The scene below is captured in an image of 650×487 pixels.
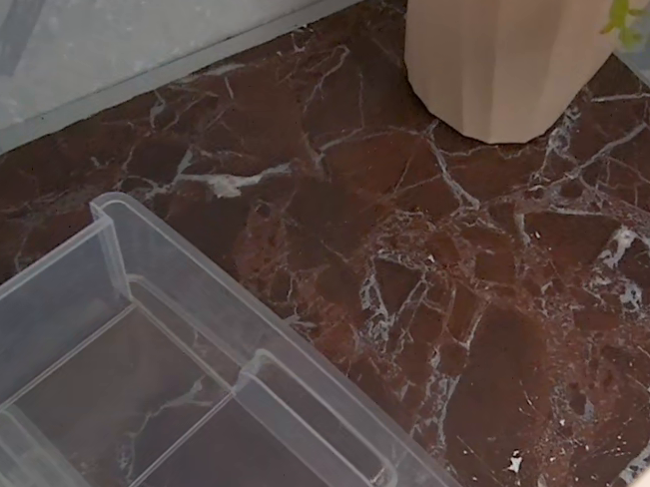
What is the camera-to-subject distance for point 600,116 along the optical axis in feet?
2.141

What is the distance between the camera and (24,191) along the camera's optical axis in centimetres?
52.2

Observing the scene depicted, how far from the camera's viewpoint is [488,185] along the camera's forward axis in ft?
1.920

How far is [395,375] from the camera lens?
47.7cm

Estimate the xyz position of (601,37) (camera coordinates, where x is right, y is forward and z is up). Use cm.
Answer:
(21.0, 49.9, 14.5)

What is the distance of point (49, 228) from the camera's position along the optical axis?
509mm

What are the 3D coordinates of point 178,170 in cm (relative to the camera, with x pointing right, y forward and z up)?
(-10.6, 54.9, 4.8)

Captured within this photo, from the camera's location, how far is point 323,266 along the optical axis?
51.9cm

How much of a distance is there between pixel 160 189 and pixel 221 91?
106mm

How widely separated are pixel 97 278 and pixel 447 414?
0.265 meters

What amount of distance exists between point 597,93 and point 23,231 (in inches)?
20.67

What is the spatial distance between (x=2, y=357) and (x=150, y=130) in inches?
12.23

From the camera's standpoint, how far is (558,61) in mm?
513

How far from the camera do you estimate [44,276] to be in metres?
0.270

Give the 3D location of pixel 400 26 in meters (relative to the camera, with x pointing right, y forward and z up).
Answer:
(0.079, 0.676, 0.193)

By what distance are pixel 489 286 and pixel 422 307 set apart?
0.203 ft

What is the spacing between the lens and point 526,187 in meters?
0.591
